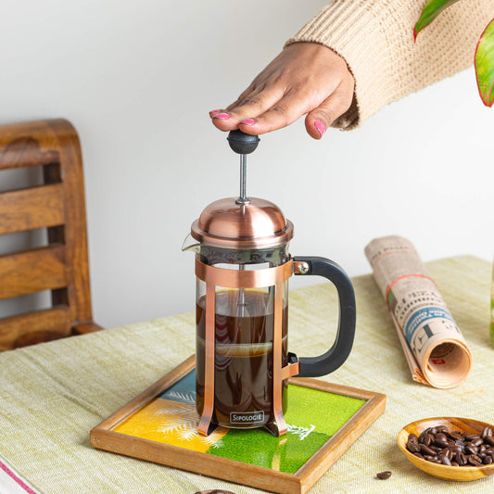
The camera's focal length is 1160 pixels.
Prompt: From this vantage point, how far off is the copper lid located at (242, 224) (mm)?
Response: Somewhere near 889 millimeters.

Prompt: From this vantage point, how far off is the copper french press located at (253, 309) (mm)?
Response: Somewhere near 920 millimeters.

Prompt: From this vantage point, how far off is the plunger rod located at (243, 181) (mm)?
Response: Somewhere near 910 millimeters.

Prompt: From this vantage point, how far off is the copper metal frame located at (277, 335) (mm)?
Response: Somewhere near 924 millimeters.

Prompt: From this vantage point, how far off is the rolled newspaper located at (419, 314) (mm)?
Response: Somewhere near 1120 millimeters.

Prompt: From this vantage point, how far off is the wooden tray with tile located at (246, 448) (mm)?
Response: Somewhere near 923 millimeters.

